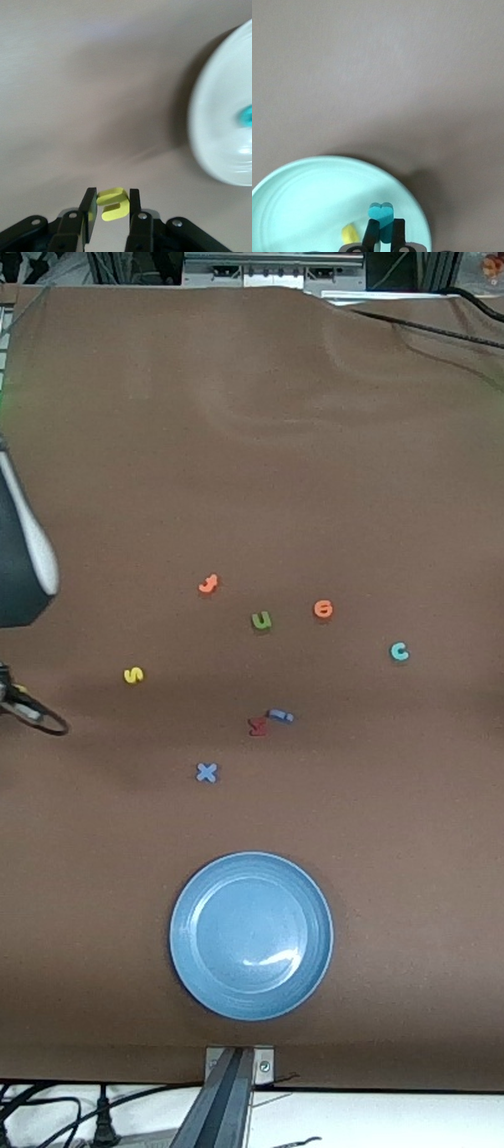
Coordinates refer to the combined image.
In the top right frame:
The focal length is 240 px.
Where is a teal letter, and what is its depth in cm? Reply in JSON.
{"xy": [381, 213], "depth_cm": 16.0}
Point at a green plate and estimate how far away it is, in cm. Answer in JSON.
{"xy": [288, 202], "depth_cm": 25.2}
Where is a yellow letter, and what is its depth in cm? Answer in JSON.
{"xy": [349, 233], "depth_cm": 24.9}
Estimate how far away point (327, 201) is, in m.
0.25
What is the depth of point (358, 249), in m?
0.12
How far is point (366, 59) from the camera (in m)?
0.23
